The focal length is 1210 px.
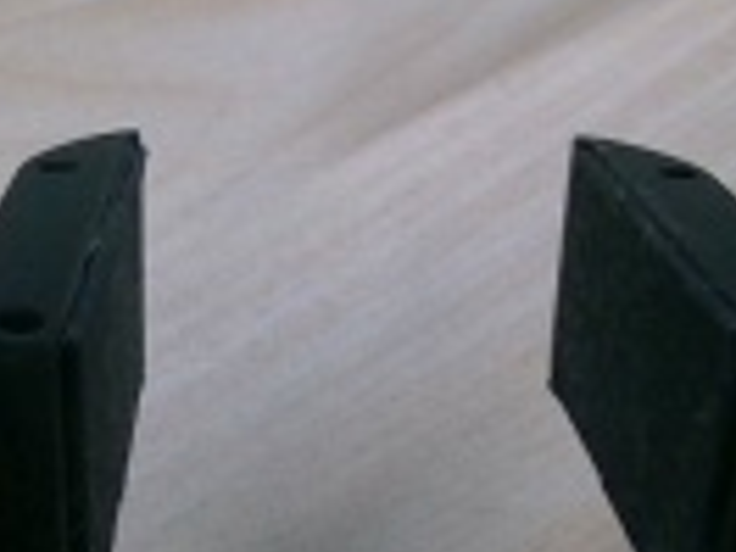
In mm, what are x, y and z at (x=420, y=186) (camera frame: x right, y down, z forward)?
(7, -12, 160)

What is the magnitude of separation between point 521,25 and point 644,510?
0.10m

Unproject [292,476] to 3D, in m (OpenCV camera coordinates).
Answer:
(-0.009, 0.023, 0.139)

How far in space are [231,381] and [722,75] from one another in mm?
83

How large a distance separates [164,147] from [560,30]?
0.195ft

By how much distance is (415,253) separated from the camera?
155mm

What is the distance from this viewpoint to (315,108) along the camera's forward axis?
0.17 metres

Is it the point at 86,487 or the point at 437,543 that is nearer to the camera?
the point at 86,487

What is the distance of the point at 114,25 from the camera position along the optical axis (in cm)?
17.0

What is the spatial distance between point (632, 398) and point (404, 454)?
0.162ft

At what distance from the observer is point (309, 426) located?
14.2 centimetres

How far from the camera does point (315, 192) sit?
0.16 m

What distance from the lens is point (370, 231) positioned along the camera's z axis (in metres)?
0.16

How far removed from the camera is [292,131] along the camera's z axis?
16.3 centimetres

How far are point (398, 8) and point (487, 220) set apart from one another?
3.7cm

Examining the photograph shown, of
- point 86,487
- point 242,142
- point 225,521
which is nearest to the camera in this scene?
point 86,487

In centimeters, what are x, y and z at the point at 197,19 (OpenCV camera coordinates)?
(-2.4, -3.7, 17.1)

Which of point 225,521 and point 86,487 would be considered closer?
point 86,487

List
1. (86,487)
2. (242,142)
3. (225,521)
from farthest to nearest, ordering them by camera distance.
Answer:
(242,142)
(225,521)
(86,487)

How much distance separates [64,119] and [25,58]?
0.01 meters

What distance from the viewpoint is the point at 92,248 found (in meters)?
0.09

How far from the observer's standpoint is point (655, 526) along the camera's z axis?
0.09 m
